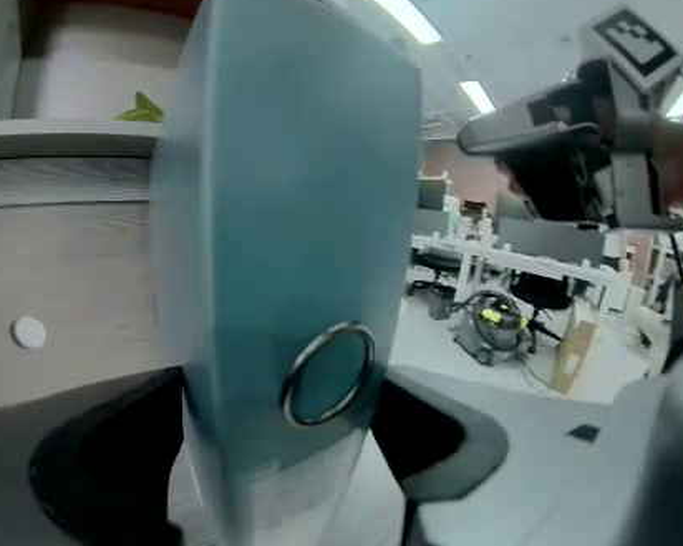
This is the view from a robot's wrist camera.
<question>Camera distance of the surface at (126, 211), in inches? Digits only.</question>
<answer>8.9</answer>
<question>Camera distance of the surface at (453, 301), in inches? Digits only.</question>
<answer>91.9</answer>
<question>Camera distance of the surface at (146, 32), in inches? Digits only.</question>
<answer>6.5</answer>
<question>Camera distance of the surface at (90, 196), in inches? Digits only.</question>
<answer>7.3</answer>
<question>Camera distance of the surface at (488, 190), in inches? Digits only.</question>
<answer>170.6</answer>
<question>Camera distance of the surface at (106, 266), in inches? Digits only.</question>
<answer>8.8</answer>
